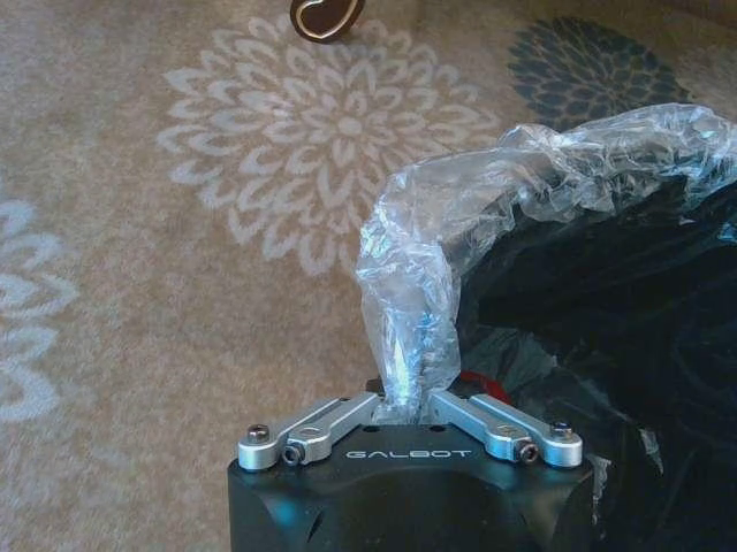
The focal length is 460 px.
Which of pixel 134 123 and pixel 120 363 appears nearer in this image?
pixel 120 363

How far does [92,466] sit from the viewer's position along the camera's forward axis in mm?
375

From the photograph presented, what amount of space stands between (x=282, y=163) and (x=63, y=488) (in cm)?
38.8

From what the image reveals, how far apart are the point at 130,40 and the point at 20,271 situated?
33.2 centimetres

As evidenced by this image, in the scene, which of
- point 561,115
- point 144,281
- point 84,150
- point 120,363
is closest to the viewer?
point 120,363

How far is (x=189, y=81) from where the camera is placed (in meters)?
0.566

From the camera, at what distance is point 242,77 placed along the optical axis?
0.589m

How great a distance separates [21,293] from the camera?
1.367ft

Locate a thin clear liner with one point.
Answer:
(484, 219)

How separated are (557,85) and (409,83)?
10.53 inches

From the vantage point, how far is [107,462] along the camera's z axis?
14.91 inches

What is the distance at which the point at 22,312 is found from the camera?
41.0 centimetres

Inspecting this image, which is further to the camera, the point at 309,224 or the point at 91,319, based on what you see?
the point at 309,224

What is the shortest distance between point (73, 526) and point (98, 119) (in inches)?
16.41

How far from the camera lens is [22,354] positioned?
0.396 metres

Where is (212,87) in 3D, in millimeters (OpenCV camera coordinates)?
(-200, -246, 569)

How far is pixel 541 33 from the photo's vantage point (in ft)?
2.605

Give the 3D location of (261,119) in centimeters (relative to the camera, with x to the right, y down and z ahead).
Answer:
(-13.6, -20.6, 56.9)
